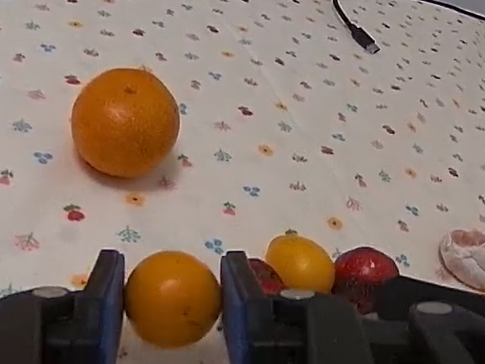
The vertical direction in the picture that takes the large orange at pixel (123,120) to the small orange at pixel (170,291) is down.
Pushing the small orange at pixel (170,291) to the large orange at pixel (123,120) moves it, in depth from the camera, farther
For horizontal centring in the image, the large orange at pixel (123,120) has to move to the right.
